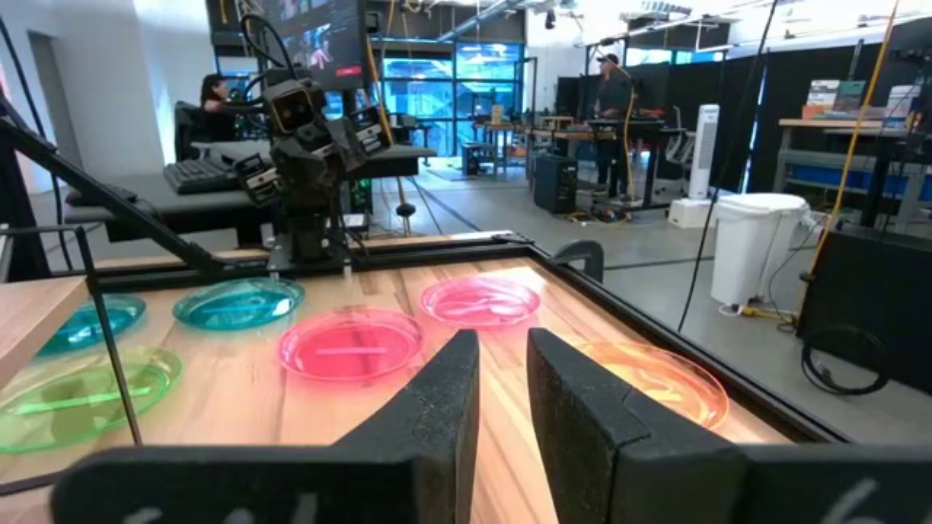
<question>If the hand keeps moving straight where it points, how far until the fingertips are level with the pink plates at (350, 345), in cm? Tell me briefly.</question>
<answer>About 36.0 cm, forward only.</answer>
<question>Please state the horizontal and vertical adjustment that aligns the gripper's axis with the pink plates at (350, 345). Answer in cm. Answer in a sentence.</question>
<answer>It's 13.4 cm left and 20.8 cm down in the gripper's frame.</answer>
